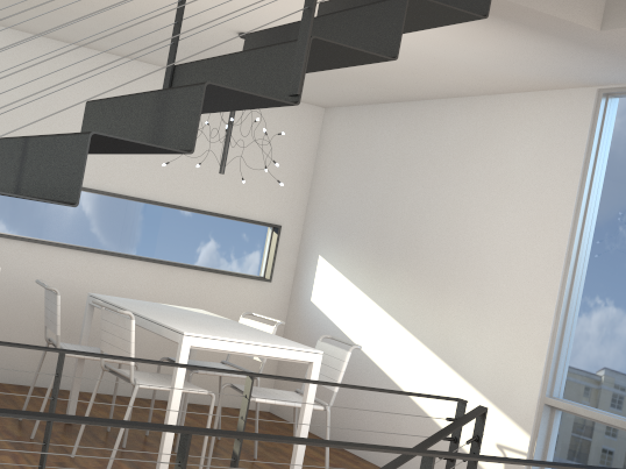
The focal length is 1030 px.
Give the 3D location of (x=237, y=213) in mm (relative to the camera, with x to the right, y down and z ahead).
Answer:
(-520, -145, 7117)

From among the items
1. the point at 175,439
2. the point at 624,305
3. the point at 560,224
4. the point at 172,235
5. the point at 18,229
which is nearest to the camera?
the point at 624,305

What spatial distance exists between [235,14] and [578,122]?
5.78 ft

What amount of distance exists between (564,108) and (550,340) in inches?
45.6

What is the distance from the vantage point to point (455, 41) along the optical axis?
4675 mm

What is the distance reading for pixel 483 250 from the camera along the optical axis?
5.65 m

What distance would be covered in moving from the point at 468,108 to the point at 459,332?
1275 mm

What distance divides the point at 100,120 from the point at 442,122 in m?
3.48

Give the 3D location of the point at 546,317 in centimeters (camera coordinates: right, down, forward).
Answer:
(113, 40, 516)

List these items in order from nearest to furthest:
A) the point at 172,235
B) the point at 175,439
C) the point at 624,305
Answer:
the point at 624,305 → the point at 175,439 → the point at 172,235

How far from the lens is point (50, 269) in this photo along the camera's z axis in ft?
21.3

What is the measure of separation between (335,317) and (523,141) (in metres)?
1.88

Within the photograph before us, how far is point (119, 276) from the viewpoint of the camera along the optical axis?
22.1 feet

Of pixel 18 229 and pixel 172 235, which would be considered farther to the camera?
pixel 172 235

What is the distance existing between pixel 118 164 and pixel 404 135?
1.85 meters

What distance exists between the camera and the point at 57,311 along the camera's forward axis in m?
5.05

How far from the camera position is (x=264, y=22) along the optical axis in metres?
4.92

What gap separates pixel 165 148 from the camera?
230 centimetres

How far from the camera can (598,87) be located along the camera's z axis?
513 centimetres

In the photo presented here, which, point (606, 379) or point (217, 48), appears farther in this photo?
point (217, 48)

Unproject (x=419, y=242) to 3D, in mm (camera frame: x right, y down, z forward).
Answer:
(620, 49, 6157)

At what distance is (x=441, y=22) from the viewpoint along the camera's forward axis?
282 cm

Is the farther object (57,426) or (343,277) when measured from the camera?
(343,277)
